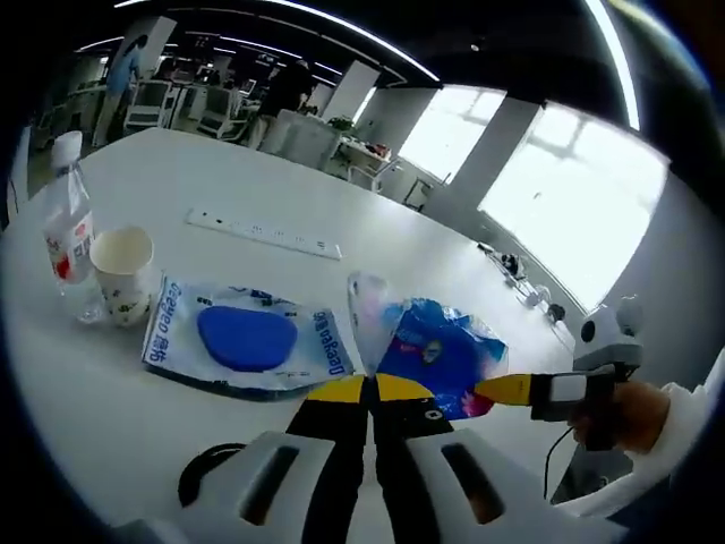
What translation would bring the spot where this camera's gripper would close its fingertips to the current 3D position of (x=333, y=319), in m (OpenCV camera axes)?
(-0.041, 0.009, 0.158)

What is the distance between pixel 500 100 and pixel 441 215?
2033 millimetres

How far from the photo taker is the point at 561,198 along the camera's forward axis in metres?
1.707

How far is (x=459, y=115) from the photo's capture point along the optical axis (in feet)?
9.843

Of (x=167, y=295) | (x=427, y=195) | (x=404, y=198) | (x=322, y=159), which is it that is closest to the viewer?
(x=167, y=295)

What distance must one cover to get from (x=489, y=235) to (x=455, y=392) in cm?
250.8

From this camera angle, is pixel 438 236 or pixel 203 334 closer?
pixel 203 334

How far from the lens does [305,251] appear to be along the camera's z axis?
41.1 cm

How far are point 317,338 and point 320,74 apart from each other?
6390mm

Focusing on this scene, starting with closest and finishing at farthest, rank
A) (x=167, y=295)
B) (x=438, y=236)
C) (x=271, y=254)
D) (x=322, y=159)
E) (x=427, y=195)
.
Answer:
(x=167, y=295) < (x=271, y=254) < (x=438, y=236) < (x=322, y=159) < (x=427, y=195)

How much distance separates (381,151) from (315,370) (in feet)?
11.793

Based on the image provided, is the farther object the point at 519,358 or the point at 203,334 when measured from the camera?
the point at 519,358

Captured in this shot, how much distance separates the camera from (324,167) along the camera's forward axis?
1.437 meters

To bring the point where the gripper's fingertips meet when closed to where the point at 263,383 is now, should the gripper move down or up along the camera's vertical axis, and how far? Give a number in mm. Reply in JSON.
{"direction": "down", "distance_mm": 52}

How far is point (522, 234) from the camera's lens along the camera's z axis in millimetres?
2060

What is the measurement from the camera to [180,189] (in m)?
0.348

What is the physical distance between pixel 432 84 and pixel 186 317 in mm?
5266

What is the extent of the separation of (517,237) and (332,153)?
1.930 metres

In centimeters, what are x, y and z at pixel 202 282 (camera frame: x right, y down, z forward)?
(-20.5, 1.6, 24.1)

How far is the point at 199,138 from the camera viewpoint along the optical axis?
61.7 cm

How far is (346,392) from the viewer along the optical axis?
0.089m

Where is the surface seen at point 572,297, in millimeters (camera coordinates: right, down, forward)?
(1759, 238, 1509)

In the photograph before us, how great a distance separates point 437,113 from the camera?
3.401 meters

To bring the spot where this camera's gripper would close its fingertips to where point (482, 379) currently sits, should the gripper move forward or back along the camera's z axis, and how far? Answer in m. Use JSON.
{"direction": "forward", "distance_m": 0.043}

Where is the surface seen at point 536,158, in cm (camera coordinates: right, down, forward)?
(182.9, -122.8, 194.1)

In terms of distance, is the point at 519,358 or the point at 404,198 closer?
the point at 519,358

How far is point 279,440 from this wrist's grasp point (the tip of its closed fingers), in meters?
0.075
